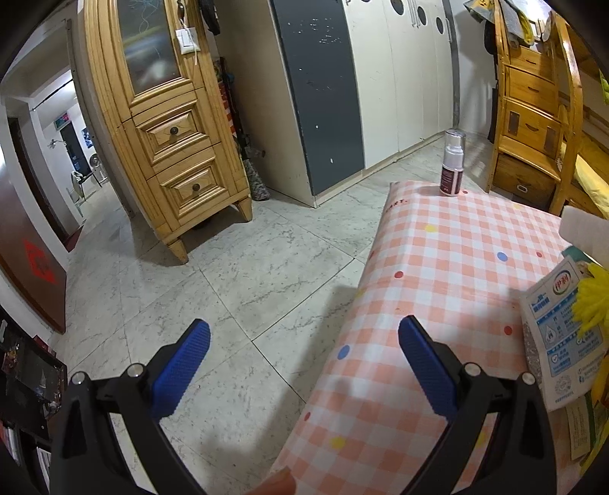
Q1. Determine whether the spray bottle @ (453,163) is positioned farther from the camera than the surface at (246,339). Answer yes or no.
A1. No.

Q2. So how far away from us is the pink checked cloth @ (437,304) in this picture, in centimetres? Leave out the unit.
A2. 17.7

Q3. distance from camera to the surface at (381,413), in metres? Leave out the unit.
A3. 0.127

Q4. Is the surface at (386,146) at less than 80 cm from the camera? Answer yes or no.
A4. No.

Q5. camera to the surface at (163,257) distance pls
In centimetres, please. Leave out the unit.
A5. 104.7

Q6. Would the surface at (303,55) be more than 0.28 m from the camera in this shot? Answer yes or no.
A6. Yes.

